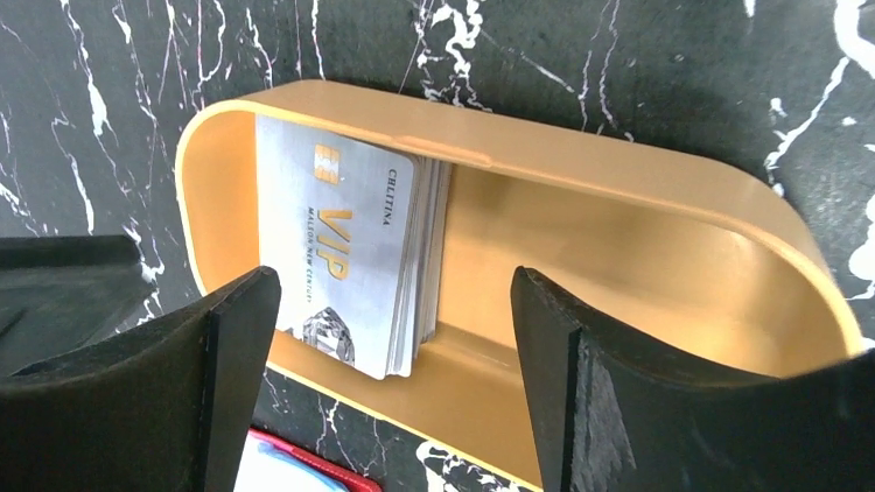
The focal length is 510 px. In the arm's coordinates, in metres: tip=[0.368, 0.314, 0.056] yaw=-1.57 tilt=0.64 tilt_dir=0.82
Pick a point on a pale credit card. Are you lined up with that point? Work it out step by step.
Pale credit card: pixel (333, 182)
Where the gripper would land if lowered straight down: (401, 268)
Offset right in the image ~ -0.021 m
Offset up in the image ~ 0.026 m
Image right, in the arm's axes = (cos(yaw), sin(yaw)) = (cos(-1.57), sin(-1.57)) = (0.001, -1.000)
Image up, in the arm's axes = (-sin(yaw), cos(yaw)) = (1.000, 0.001)
Move = offset right * image right + offset up * image up = -0.021 * (0.001, -1.000) + 0.026 * (1.000, 0.001) = (0.026, 0.021) m
Goal = tip + move = (0.368, 0.314) + (0.026, 0.021) = (0.394, 0.335) m
Distance to move = sqrt(0.026**2 + 0.021**2) = 0.033 m
Lined up (within 0.02 m)? 0.033 >= 0.02, so no
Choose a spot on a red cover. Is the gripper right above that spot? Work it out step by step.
Red cover: pixel (316, 459)
Where the gripper would land if lowered straight down: (401, 268)
Offset right in the image ~ -0.077 m
Offset up in the image ~ -0.166 m
Image right, in the arm's axes = (cos(yaw), sin(yaw)) = (cos(-1.57), sin(-1.57)) = (0.001, -1.000)
Image up, in the arm's axes = (-sin(yaw), cos(yaw)) = (1.000, 0.001)
Move = offset right * image right + offset up * image up = -0.077 * (0.001, -1.000) + (-0.166) * (1.000, 0.001) = (-0.166, 0.077) m
Goal = tip + move = (0.368, 0.314) + (-0.166, 0.077) = (0.202, 0.391) m
Distance to move = sqrt((-0.166)**2 + 0.077**2) = 0.183 m
Lined up (within 0.02 m)? 0.183 >= 0.02, so no
